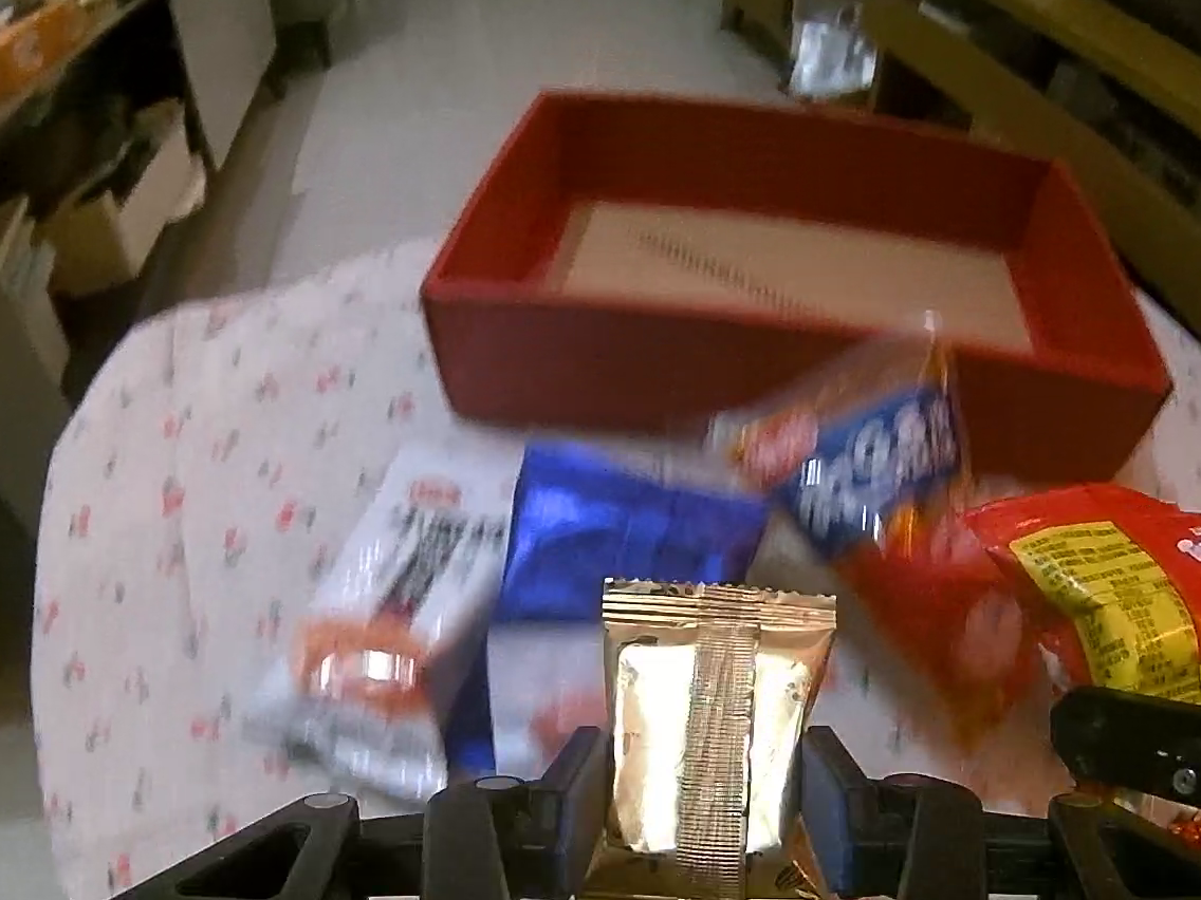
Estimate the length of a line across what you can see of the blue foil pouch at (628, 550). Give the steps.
Actual size: about 7.3 cm
Edge pixels: (510, 531), (747, 571)
Size in pixels = sqrt((747 - 510)^2 + (571 - 531)^2) = 240 px
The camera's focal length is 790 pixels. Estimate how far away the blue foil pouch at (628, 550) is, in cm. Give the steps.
Depth = focal length * actual size / size in pixels = 790 * 7.3 / 240 = 24.0 cm
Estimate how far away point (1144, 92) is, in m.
0.38
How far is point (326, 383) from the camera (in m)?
0.32
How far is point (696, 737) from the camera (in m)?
0.15
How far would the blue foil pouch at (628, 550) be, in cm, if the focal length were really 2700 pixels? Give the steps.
Depth = focal length * actual size / size in pixels = 2700 * 7.3 / 240 = 82.1 cm
